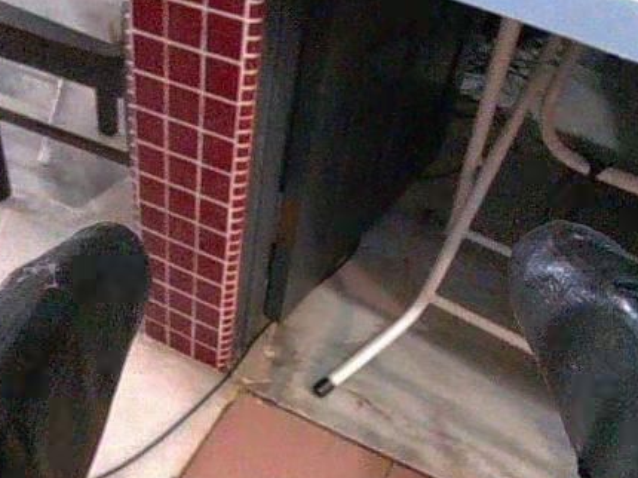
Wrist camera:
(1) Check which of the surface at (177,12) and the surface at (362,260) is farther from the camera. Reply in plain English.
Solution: Checking the surface at (177,12) against the surface at (362,260), the farther from the camera turns out to be the surface at (362,260).
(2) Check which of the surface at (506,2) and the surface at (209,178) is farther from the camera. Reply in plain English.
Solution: Checking the surface at (506,2) against the surface at (209,178), the farther from the camera turns out to be the surface at (209,178).
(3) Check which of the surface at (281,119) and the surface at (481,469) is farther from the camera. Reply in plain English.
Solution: Checking the surface at (281,119) against the surface at (481,469), the farther from the camera turns out to be the surface at (481,469).
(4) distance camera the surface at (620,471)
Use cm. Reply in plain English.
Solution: The surface at (620,471) lies at roughly 7.4 centimetres from the camera.
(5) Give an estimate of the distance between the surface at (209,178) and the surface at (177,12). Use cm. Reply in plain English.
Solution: Taking depth into account, the surface at (209,178) and the surface at (177,12) are 20.0 centimetres apart.
